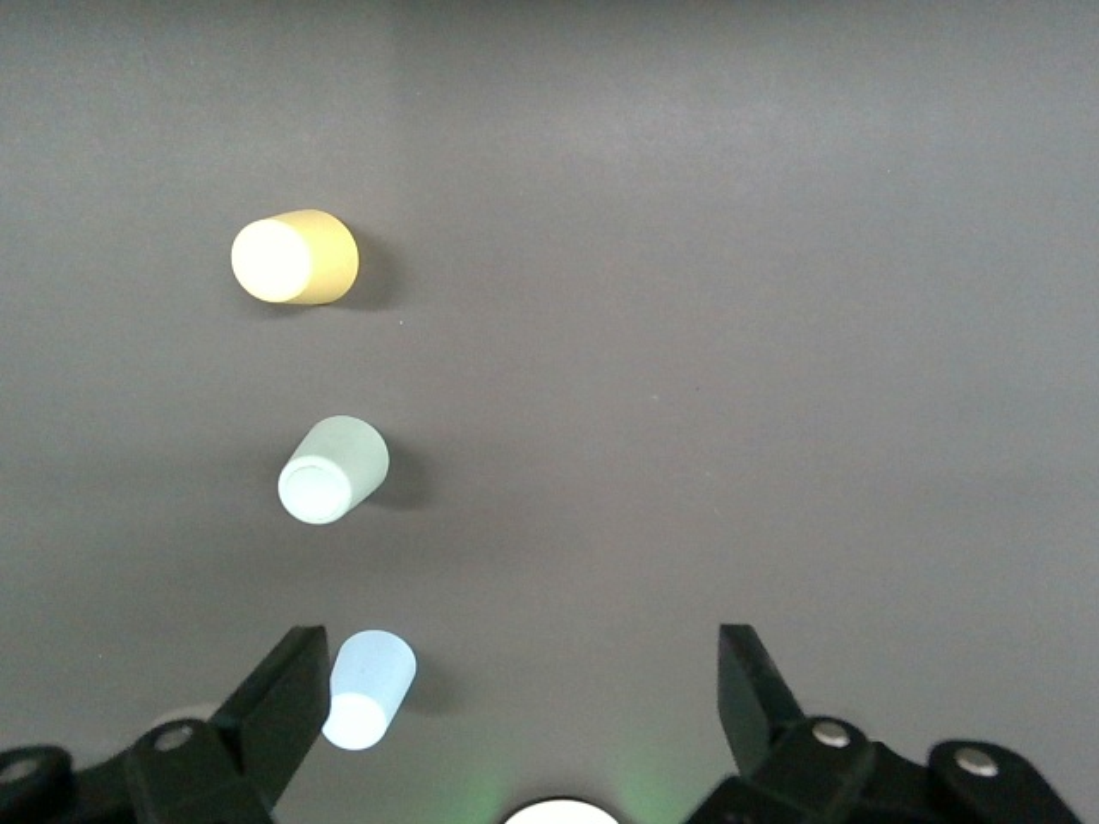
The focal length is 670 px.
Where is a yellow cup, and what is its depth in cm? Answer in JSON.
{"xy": [296, 256], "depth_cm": 46.1}
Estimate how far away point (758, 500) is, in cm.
60.4
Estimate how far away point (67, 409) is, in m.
0.570
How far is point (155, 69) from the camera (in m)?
0.502
